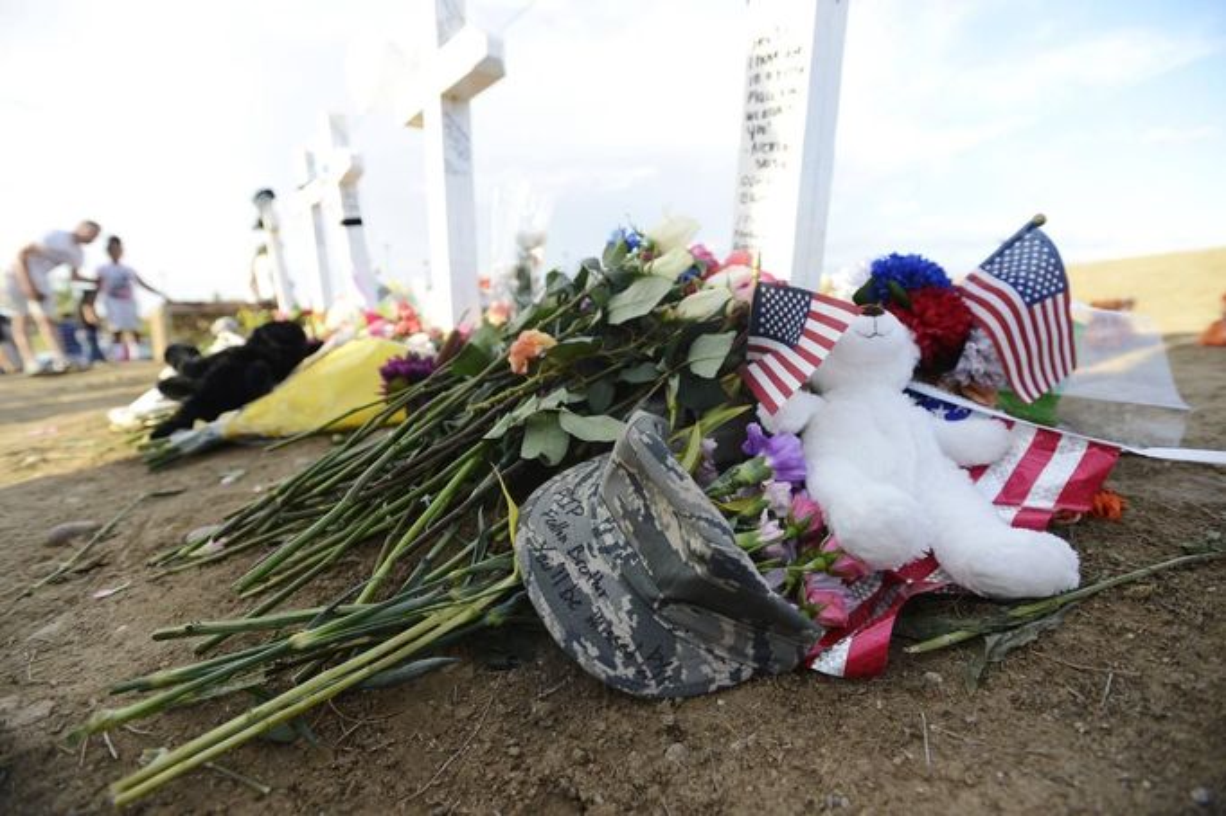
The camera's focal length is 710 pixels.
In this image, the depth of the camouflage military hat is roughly 18.9 in.
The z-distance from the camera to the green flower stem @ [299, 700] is 17.3 in.
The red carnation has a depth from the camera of 26.4 in.
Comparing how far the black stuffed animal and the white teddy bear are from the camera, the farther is the black stuffed animal.
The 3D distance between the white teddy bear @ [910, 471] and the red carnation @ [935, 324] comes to 7.3 in.
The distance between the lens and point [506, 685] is 19.1 in.
